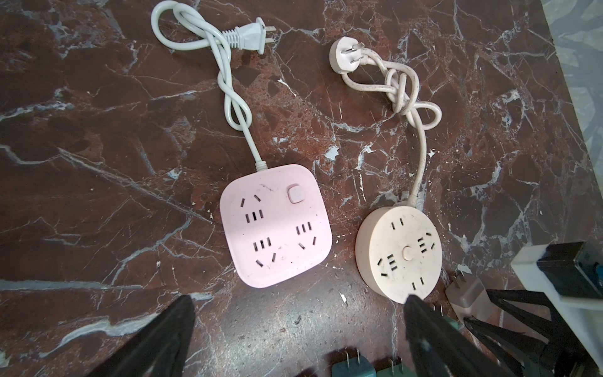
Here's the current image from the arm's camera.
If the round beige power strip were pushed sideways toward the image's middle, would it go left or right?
left

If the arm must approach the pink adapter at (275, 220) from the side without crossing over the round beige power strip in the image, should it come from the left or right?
left

